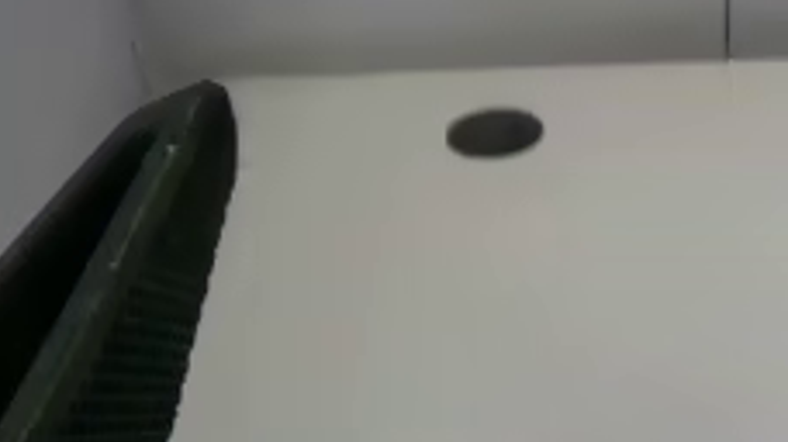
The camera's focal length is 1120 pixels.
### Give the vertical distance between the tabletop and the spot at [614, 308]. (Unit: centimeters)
0.0 cm

